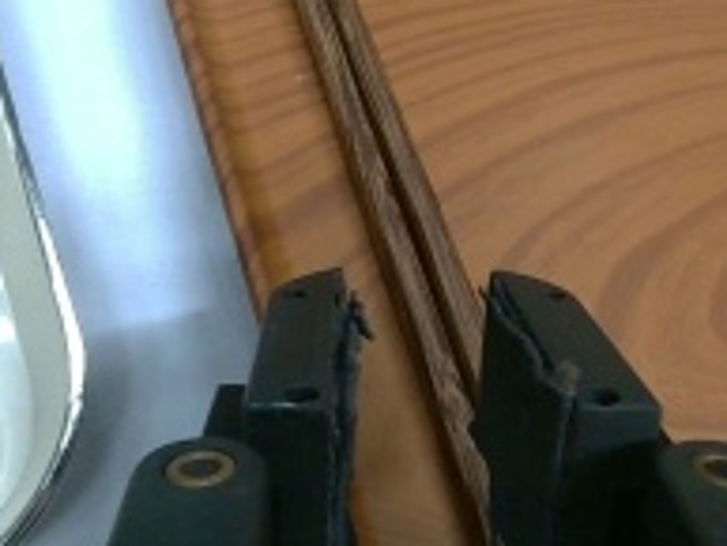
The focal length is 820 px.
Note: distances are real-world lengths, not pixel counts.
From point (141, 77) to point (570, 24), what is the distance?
0.085 meters

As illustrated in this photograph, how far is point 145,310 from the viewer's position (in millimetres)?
130

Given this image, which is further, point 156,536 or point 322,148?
point 322,148

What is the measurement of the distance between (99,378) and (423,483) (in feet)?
0.172

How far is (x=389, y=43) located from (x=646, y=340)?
72mm

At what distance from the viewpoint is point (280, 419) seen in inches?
2.90

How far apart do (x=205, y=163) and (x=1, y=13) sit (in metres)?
0.048

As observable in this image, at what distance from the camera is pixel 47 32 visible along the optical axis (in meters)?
0.148

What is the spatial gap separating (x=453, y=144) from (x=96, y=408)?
77 millimetres

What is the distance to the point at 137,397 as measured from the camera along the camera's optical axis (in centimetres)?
12.4

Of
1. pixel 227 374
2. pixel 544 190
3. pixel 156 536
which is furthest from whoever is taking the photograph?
pixel 544 190

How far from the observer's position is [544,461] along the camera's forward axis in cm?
7.9

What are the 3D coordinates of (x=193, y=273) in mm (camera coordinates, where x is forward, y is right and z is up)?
(134, -28, 0)

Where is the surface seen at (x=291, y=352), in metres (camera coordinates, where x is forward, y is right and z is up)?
(0.083, -0.007, -0.008)

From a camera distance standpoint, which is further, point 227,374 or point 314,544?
point 227,374

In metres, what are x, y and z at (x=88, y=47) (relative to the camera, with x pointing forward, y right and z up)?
(0.148, -0.050, 0.041)

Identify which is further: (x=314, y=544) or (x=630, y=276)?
(x=630, y=276)

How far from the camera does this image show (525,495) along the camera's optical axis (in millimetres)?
83

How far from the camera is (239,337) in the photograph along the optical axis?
0.131 m

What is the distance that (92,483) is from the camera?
0.118 m

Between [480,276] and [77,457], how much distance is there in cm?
7.1

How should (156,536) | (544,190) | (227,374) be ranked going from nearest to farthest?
(156,536) → (227,374) → (544,190)

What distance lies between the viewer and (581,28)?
6.64 inches
